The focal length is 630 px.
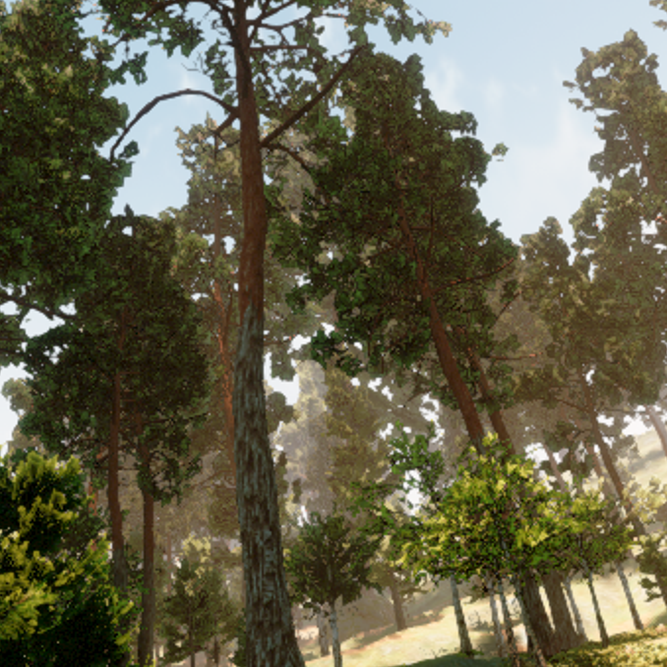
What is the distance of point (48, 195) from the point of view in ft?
107

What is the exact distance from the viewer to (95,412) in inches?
1324

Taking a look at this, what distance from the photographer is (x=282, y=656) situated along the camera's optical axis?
67.1 feet

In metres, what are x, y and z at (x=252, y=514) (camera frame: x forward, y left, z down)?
(22.57, 2.55, 6.02)

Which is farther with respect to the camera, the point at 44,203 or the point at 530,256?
the point at 530,256

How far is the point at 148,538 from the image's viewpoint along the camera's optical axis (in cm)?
3277

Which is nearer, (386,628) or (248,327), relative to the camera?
(248,327)

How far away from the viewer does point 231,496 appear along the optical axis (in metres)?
56.9

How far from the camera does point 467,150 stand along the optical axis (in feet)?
89.5

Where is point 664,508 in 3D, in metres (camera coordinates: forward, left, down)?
(54.08, -29.60, 15.48)

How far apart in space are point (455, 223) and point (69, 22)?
741 inches

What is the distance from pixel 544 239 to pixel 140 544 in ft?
122

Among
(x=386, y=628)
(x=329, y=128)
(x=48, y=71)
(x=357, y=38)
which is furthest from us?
(x=386, y=628)

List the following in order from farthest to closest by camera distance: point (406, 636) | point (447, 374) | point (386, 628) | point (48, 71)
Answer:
point (386, 628), point (406, 636), point (48, 71), point (447, 374)

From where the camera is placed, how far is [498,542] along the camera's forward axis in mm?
17220

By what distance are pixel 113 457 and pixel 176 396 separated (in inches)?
148

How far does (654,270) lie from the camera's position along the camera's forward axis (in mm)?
36910

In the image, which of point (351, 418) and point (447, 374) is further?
point (351, 418)

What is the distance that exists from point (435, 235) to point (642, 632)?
19.3 meters

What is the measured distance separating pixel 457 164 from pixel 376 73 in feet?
36.0

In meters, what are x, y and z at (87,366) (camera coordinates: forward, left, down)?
(31.56, 11.22, 1.37)

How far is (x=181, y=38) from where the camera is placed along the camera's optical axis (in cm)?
3183

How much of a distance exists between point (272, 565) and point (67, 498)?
13344 mm
